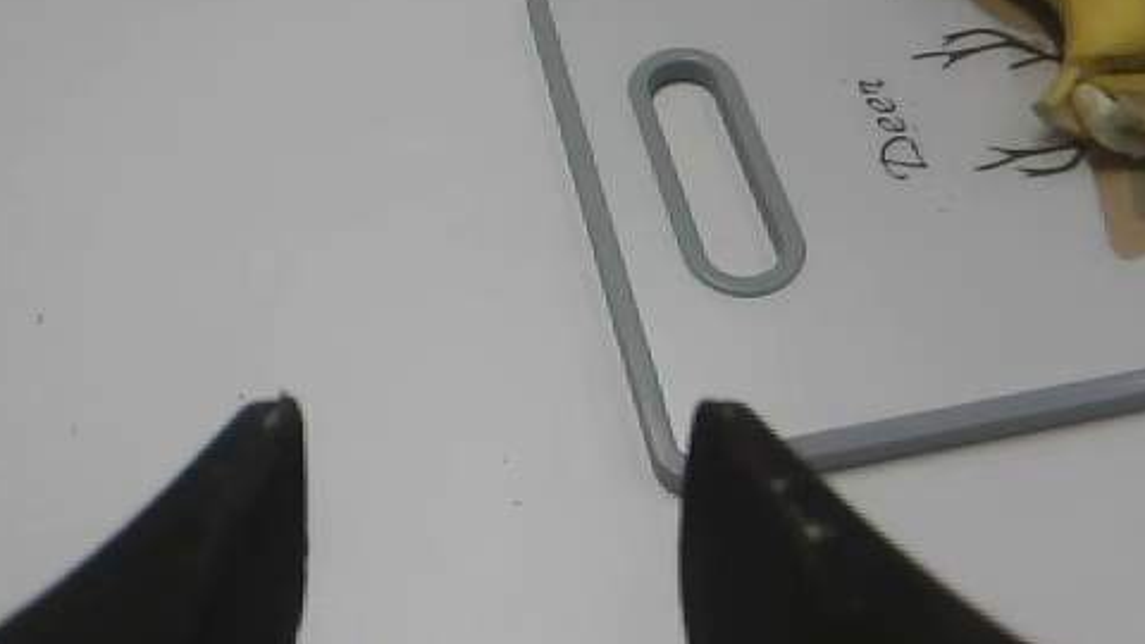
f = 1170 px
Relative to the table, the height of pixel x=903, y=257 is 0.0 centimeters.
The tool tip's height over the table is 22.2 centimeters.
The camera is 33.5 centimeters above the table.
